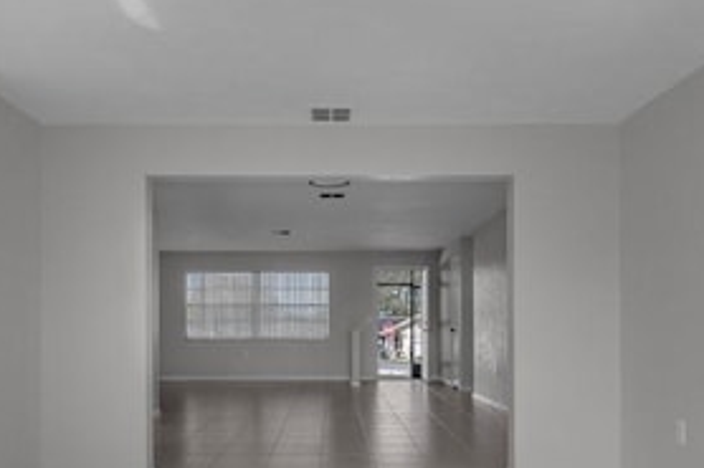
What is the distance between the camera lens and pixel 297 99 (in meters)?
4.42

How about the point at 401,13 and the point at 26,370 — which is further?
the point at 26,370

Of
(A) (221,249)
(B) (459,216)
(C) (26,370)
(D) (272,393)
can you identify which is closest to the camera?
(C) (26,370)

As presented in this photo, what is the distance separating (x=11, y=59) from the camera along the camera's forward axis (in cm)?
372

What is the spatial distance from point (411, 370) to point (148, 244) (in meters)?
9.94

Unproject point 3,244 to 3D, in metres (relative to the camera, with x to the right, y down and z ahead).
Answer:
(-2.09, 0.07, 4.35)

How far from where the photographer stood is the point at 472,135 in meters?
5.00

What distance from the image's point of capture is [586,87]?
4.27 metres

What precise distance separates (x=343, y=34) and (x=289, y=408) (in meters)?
6.62

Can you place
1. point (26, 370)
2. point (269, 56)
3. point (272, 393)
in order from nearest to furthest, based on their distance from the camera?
point (269, 56) → point (26, 370) → point (272, 393)

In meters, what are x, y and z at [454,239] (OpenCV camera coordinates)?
(1.60, 0.12, 11.70)

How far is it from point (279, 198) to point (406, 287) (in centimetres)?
746

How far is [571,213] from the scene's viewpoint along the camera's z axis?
16.4 ft

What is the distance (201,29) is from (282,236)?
825cm

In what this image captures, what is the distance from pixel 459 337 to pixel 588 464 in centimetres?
697

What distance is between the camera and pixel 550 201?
16.4 ft

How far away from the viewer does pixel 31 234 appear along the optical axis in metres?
4.73

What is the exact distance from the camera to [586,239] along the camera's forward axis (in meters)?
4.99

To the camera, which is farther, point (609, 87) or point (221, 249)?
point (221, 249)

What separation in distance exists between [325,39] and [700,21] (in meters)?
1.65

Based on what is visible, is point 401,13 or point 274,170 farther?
point 274,170

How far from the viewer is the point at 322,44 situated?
3.56m

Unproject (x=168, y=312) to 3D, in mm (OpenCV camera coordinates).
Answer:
(-3453, 1505, 13595)
